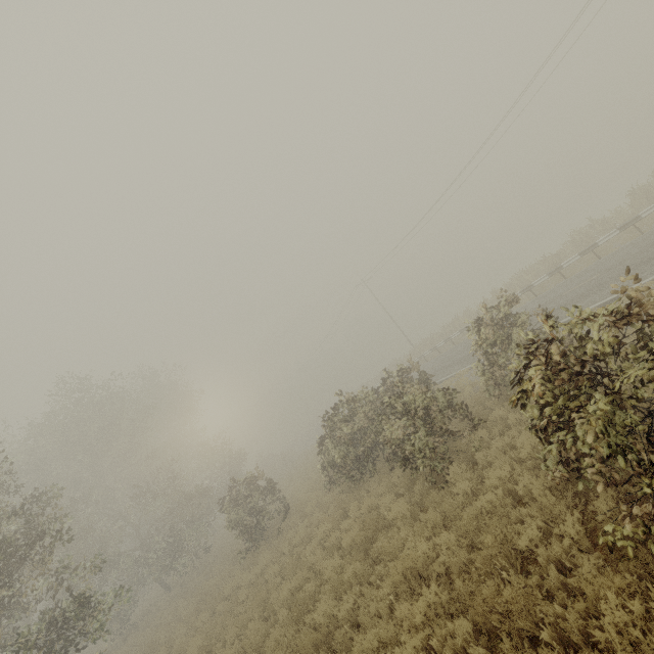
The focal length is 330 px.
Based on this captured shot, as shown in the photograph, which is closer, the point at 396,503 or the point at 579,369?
the point at 579,369

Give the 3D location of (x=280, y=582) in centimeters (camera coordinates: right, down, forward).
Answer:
(-164, 904, 1155)

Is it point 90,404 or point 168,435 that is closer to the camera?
point 90,404

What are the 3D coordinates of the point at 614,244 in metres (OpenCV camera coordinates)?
(16.47, -4.71, 18.72)

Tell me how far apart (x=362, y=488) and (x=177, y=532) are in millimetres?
15047

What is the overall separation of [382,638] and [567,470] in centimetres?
437

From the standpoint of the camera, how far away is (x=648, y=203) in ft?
62.6

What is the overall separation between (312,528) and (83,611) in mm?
7707

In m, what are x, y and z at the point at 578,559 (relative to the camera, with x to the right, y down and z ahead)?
(3.28, 3.03, 4.26)

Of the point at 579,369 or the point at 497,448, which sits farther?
the point at 497,448

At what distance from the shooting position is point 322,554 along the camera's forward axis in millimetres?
10703

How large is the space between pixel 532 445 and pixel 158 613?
2294 centimetres

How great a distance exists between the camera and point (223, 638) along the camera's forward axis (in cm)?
1060

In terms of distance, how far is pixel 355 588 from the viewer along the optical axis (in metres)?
7.71

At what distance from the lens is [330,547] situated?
35.5ft

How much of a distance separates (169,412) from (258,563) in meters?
22.3

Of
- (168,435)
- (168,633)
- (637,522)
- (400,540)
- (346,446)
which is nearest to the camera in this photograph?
(637,522)

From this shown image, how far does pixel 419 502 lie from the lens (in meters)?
9.41

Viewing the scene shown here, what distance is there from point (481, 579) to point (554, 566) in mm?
1110

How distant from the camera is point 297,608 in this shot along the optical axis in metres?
8.66

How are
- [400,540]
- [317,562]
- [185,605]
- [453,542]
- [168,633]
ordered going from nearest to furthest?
[453,542], [400,540], [317,562], [168,633], [185,605]
